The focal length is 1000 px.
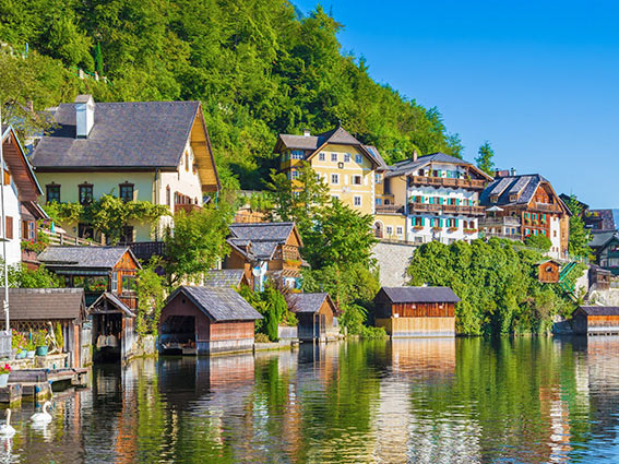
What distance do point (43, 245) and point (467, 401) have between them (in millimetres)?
29057

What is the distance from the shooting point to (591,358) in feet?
228

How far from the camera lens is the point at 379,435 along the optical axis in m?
32.0

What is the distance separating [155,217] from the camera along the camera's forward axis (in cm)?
6979

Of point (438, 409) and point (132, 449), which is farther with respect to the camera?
point (438, 409)

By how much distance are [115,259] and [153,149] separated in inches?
605

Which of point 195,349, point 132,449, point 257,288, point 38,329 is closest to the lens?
point 132,449

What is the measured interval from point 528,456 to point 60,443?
13.5m

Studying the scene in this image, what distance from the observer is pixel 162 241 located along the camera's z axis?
228ft

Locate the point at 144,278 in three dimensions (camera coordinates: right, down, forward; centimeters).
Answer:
(-1015, 290, 6277)

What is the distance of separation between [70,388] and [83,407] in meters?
7.23

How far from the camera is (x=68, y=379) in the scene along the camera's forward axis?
4511cm

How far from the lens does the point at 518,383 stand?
49053 mm

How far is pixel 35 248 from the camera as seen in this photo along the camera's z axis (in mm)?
57789

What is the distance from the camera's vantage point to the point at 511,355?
235 ft

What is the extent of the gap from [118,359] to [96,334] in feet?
8.33

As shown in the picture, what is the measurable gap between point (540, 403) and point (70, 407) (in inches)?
733

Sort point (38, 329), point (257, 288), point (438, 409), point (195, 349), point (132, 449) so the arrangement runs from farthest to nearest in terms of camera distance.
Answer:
point (257, 288) > point (195, 349) > point (38, 329) > point (438, 409) > point (132, 449)

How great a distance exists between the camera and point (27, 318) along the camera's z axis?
154 ft

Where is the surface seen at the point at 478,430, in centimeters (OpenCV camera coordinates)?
(559, 657, 3281)

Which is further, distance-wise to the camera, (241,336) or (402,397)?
(241,336)

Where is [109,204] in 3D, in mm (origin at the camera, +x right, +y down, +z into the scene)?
(-13618, -1866, 69629)

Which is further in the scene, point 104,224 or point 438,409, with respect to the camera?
point 104,224
